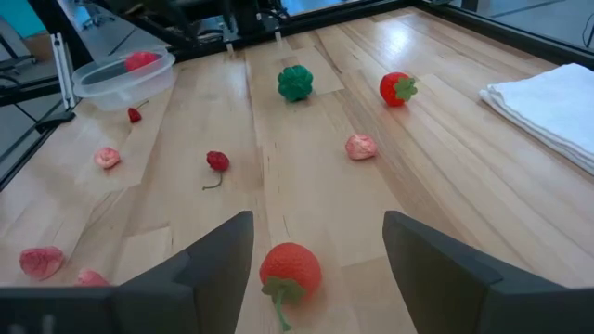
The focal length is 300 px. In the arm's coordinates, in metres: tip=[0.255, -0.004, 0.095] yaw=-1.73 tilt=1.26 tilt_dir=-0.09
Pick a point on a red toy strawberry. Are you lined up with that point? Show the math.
Red toy strawberry: at (396, 84)
Where the gripper would land, going straight down: below the image
Gap right in the image ≈ 0.093 m
Gap up in the image ≈ 0.256 m
Image right, in the arm's axes = (cos(yaw), sin(yaw)) = (cos(-1.73), sin(-1.73)) = (-0.159, -0.987)
Image up, in the arm's axes = (-sin(yaw), cos(yaw)) = (0.987, -0.159)
Move = gap right × image right + gap up × image up = 0.093 × (-0.159, -0.987) + 0.256 × (0.987, -0.159) = (0.238, -0.132) m
Target = tip + move = (0.255, -0.004) + (0.238, -0.132) = (0.493, -0.136) m
Length of the move = √(0.238² + (-0.132)²) = 0.272 m
Lined up (within 0.02 m)? 0.272 ≥ 0.02, so no
